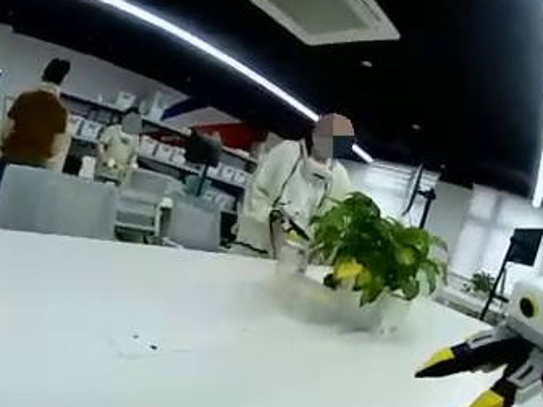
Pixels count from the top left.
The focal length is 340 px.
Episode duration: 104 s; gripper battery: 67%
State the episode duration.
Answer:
The episode duration is 104 s.
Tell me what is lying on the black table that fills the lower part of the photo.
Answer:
The table is white rather than black, and on it are a leafy green plant and a few tiny dark specks.
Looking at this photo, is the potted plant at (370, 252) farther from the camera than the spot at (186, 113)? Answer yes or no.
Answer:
no
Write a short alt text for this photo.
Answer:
A tilted view across a white table with a leafy plant on it, with people and shelves in the office-like room behind.
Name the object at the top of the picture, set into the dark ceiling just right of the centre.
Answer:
It is a white ceiling air-conditioning unit or vent.
